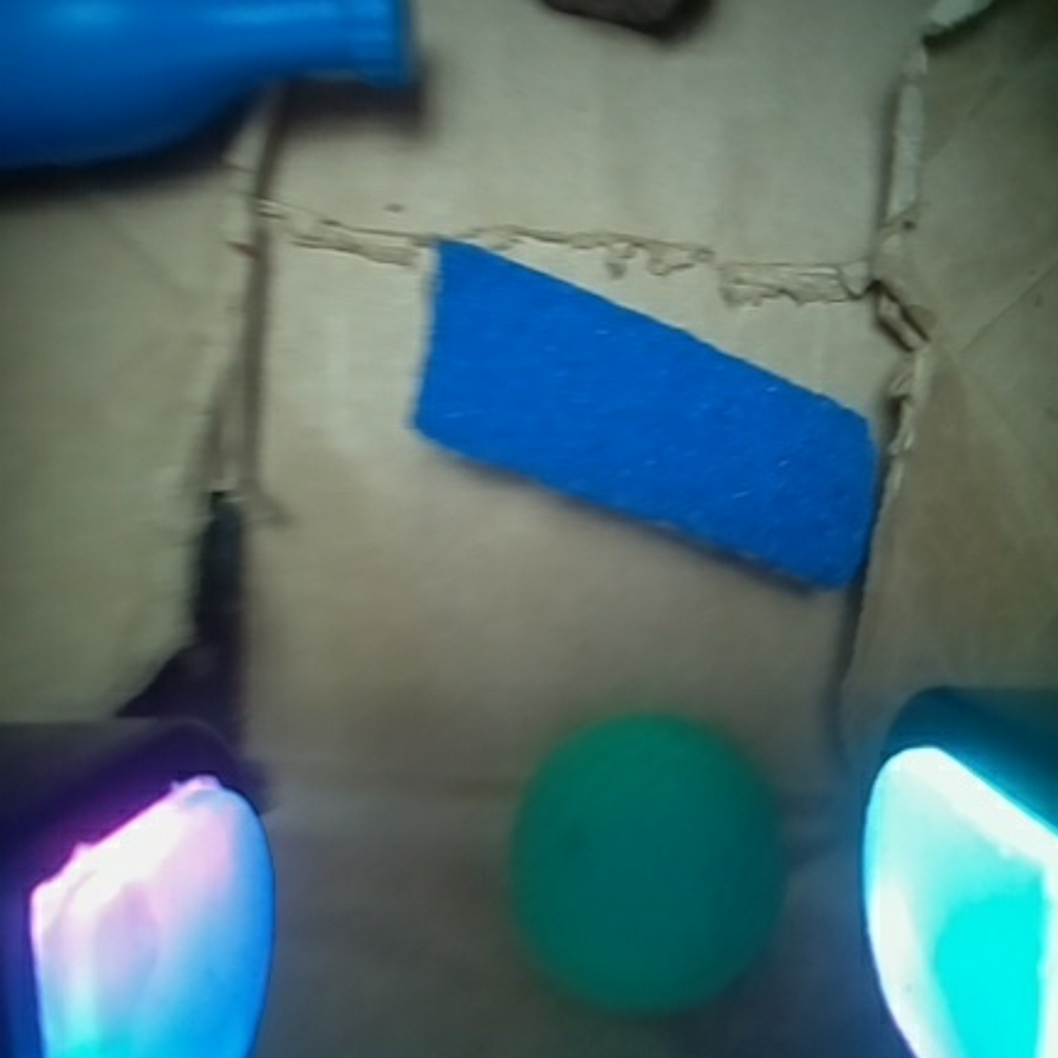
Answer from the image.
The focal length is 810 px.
How wide is the green ball from the gripper's point of view?
About 1.5in.
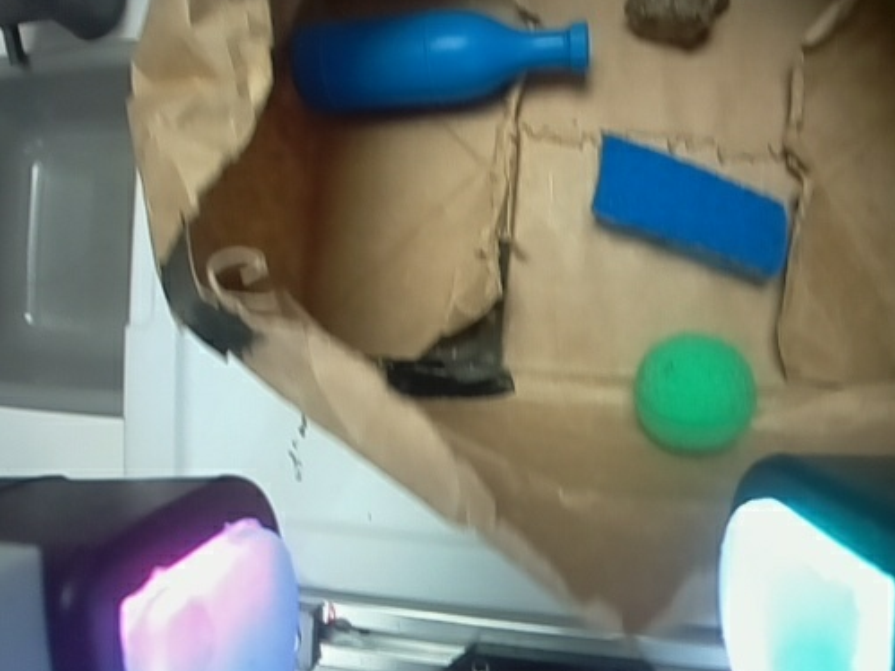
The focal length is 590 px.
How wide is the flat blue rectangle from the gripper's point of view?
About 1.2in.
